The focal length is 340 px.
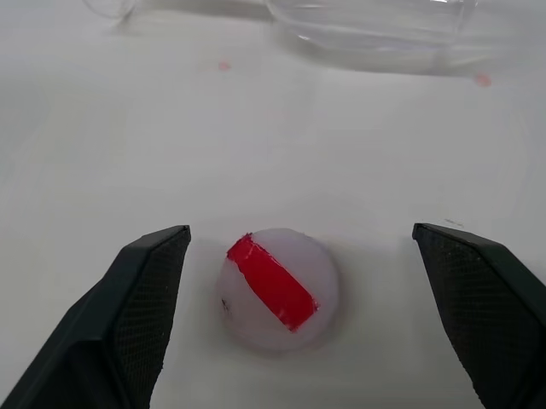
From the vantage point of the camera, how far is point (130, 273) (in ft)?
0.218

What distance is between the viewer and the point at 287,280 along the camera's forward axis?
8.8 centimetres

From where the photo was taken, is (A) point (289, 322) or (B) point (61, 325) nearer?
(B) point (61, 325)

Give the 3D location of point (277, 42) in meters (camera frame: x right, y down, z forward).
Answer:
(0.005, -0.083, 0.170)

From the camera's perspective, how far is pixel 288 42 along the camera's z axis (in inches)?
6.67

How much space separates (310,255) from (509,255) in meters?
0.047

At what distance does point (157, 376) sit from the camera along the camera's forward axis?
0.074m

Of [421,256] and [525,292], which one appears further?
[421,256]

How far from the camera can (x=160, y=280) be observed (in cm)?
7.7

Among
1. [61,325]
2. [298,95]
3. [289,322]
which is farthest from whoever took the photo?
[298,95]

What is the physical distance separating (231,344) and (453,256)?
0.061 m

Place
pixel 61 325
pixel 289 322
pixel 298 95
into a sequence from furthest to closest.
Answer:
pixel 298 95
pixel 289 322
pixel 61 325

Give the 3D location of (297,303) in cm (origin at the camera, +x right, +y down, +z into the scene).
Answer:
(0.7, 2.5, 8.6)

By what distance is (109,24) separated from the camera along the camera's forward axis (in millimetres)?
187

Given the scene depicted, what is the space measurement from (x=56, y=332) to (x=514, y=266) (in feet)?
0.287

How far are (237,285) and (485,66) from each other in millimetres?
155

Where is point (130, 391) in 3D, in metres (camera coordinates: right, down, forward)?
(-0.026, 0.035, 0.062)

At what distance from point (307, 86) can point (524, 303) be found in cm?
12.2

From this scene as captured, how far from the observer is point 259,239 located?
96 millimetres

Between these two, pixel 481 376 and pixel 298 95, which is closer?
pixel 481 376

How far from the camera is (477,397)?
0.259 ft

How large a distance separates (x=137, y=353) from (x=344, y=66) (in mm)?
147

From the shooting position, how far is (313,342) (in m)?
0.090
